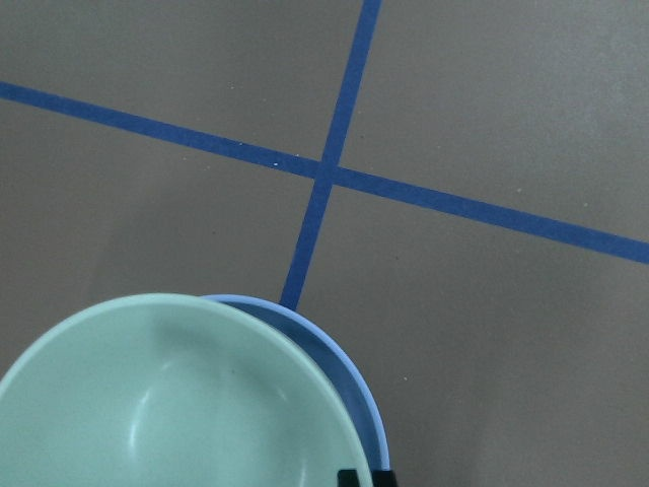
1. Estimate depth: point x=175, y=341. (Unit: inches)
7.5 inches
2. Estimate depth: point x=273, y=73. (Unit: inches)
10.4 inches
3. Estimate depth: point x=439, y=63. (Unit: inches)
9.9 inches
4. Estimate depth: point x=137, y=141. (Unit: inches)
10.7 inches
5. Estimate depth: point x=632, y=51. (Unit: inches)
9.4 inches
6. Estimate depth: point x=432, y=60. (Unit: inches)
9.9 inches
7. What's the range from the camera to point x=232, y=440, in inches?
7.8 inches
